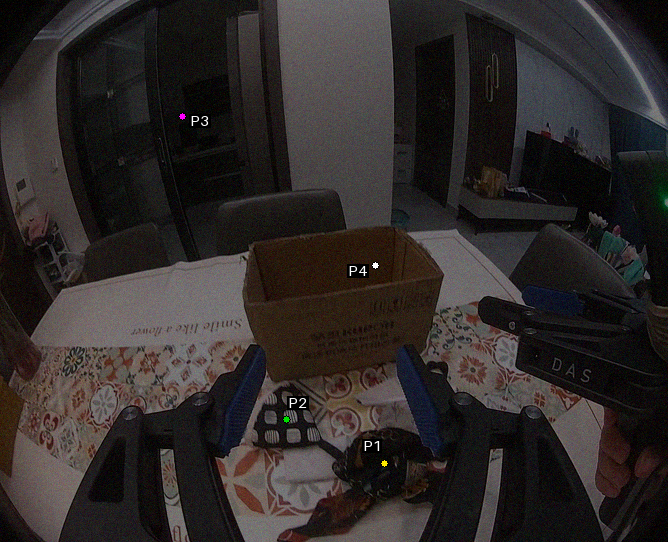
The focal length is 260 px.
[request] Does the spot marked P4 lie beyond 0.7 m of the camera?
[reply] no
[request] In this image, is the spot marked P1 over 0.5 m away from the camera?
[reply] no
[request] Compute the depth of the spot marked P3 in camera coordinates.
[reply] roughly 2.471 m
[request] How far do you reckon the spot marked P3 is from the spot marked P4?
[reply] roughly 3.665 m
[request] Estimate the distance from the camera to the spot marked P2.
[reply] roughly 0.267 m
